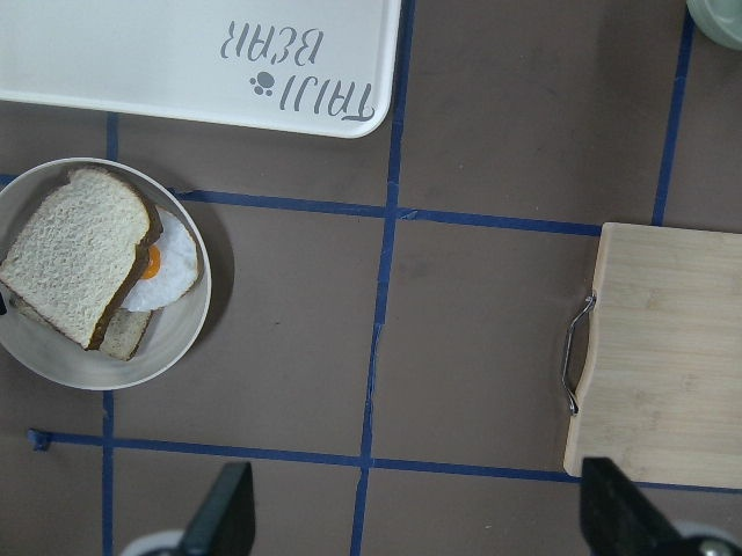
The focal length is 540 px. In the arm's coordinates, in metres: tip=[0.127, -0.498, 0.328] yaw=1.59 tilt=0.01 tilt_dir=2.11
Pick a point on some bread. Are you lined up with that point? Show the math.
Bread: at (78, 255)
Going straight down, the gripper lands at: (383, 304)
Error right in the picture ≈ -0.250 m
Error up in the picture ≈ 0.052 m
Picture right, in the arm's axes = (cos(yaw), sin(yaw)) = (cos(1.59), sin(1.59)) = (-0.019, 1.000)
Picture up, in the arm's axes = (-sin(yaw), cos(yaw)) = (-1.000, -0.019)
Move = error right · picture right + error up · picture up = -0.250 · (-0.019, 1.000) + 0.052 · (-1.000, -0.019) = (-0.047, -0.251) m
Goal = tip + move = (0.127, -0.498) + (-0.047, -0.251) = (0.080, -0.749) m
Distance to move = √((-0.047)² + (-0.251)²) = 0.255 m
Lined up (within 0.02 m)? 0.255 ≥ 0.02, so no
